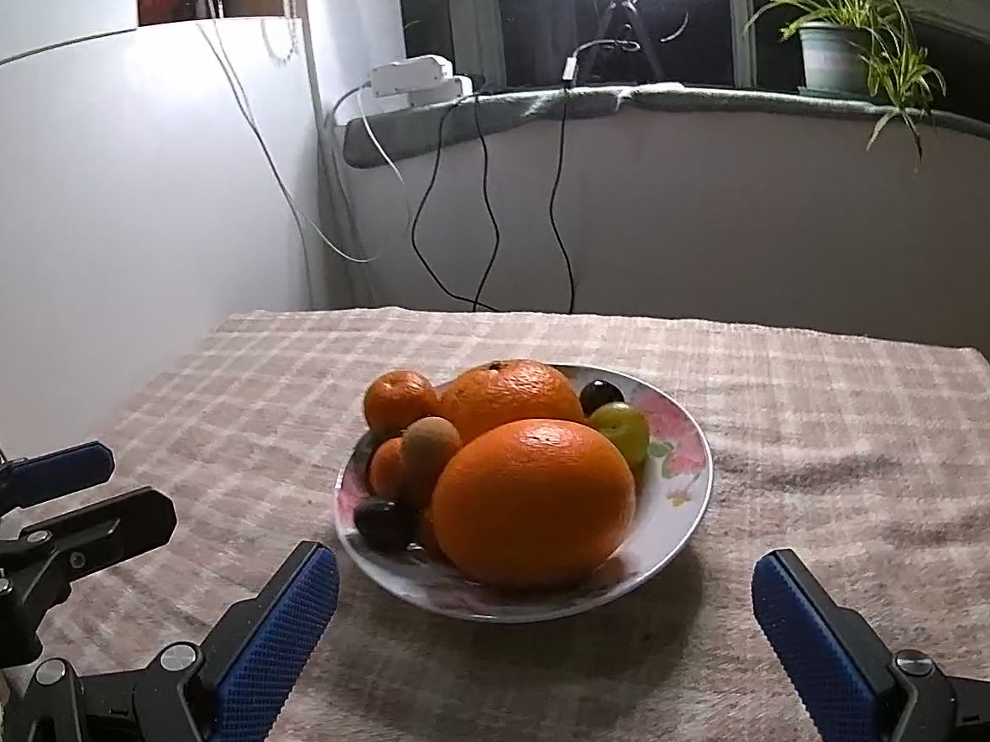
the big orange at pixel (536, 502) grip opening: 0.076 m
the big orange at pixel (536, 502) depth: 0.171 m
